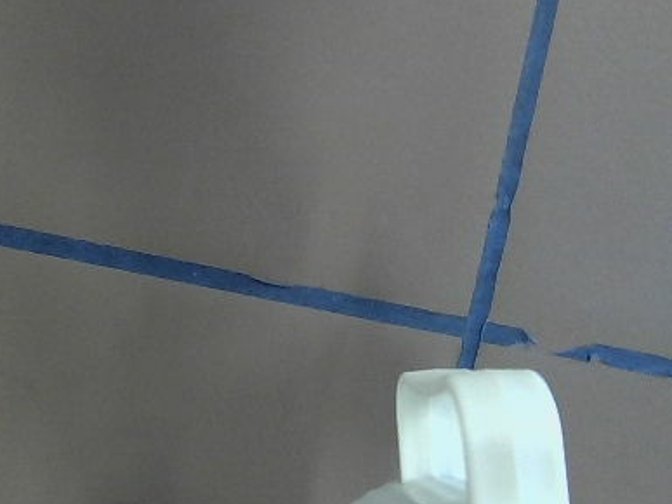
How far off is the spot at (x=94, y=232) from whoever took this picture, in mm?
Its depth is about 359 millimetres.

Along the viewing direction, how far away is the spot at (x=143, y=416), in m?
About 0.368 metres from the camera.

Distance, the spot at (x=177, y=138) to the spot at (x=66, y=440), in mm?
That's roughly 149 millimetres.

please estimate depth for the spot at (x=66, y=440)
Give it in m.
The depth is 0.363 metres.

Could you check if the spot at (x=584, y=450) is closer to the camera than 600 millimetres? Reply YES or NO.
YES

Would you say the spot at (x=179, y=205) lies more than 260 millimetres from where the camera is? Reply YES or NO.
YES

